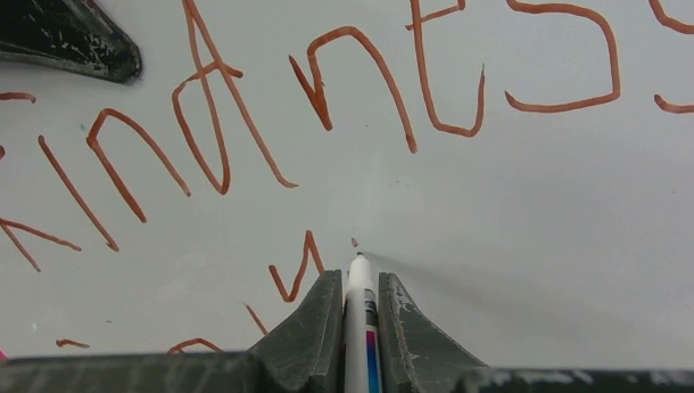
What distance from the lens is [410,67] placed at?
0.163m

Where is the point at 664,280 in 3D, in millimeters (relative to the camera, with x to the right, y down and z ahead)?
(123, 33, 184)

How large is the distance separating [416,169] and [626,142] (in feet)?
0.237

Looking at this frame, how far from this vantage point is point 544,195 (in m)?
0.175

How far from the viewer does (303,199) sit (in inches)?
7.37

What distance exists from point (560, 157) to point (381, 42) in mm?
73

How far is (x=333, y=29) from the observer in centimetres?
16.0

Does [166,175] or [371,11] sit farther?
[166,175]

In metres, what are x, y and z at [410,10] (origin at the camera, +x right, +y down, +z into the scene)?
(0.020, -0.058, 0.155)

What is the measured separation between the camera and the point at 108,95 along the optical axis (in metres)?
0.178

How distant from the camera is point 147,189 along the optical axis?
0.193 metres

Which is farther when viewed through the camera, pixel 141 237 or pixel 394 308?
pixel 141 237

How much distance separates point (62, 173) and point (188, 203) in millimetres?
50

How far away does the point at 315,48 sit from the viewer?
0.536 ft

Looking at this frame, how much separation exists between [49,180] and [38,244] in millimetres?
32

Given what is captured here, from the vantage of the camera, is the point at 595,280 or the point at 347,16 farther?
the point at 595,280

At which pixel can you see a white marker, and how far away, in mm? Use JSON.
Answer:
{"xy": [358, 313], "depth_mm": 124}

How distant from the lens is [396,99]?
0.168 m
